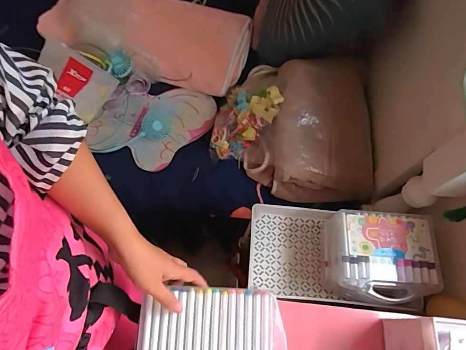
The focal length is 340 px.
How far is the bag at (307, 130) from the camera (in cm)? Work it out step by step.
Opposite edges: (307, 60), (307, 202)
True size ≈ 36.8 cm
Size in the image = 202 − 60 = 142 px
Distance from the camera = focal length × true size ÷ size in the image = 340 × 36.8 ÷ 142 = 88.1 cm
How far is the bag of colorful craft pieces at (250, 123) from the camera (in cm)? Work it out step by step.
Opposite edges: (272, 85), (216, 158)
True size ≈ 24.0 cm
Size in the image = √((272 − 216)² + (158 − 85)²) = 92 px
Distance from the camera = focal length × true size ÷ size in the image = 340 × 24.0 ÷ 92 = 88.7 cm
